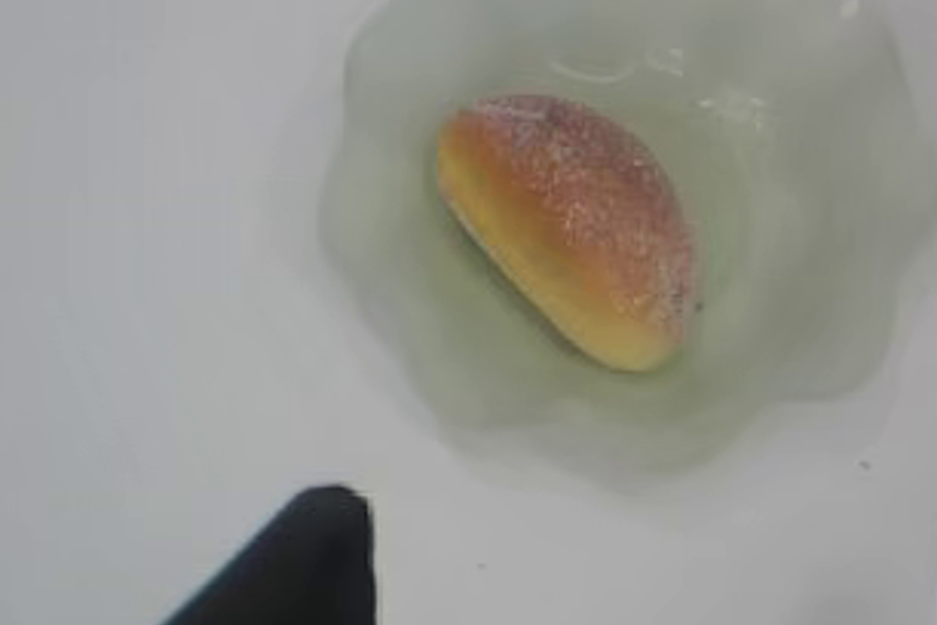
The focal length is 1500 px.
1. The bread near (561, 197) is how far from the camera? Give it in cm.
Around 51.0 cm
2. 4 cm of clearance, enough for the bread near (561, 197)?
No
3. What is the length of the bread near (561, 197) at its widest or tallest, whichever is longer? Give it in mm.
Around 107 mm
